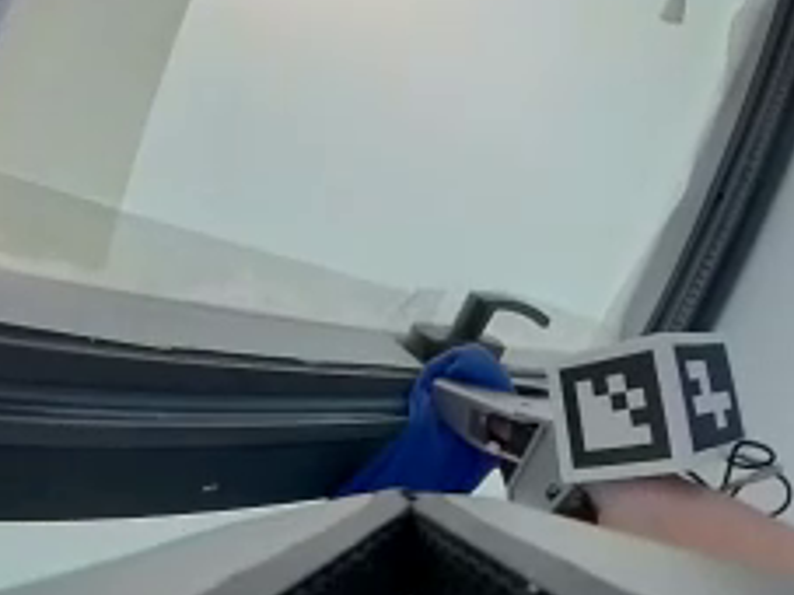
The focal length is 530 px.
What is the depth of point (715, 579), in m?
0.068
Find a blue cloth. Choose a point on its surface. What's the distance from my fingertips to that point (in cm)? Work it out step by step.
Where the fingertips would meet: at (440, 473), depth ≈ 11.0 cm
Blue cloth: at (428, 456), depth ≈ 35.3 cm
Forward = object depth - fingertip depth = 35.3 - 11.0 = 24.3 cm
Right of the fingertips ≈ 0.9 cm
Down from the fingertips ≈ 10.5 cm
Straight-line distance = √(forward² + right² + down²) = √(24.3² + 0.9² + 10.5²) = 26.5 cm
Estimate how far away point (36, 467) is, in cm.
20.3
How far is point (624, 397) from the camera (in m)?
0.233
